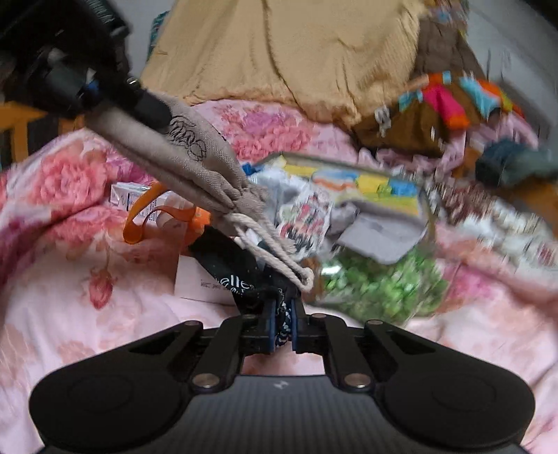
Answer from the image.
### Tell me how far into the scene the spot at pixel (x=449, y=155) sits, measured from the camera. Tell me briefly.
21.7 inches, roughly.

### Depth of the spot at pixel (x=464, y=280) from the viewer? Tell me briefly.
It's about 10.4 inches away.

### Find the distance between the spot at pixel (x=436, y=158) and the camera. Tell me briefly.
About 21.9 inches from the camera.

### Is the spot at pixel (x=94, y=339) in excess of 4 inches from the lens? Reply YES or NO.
YES

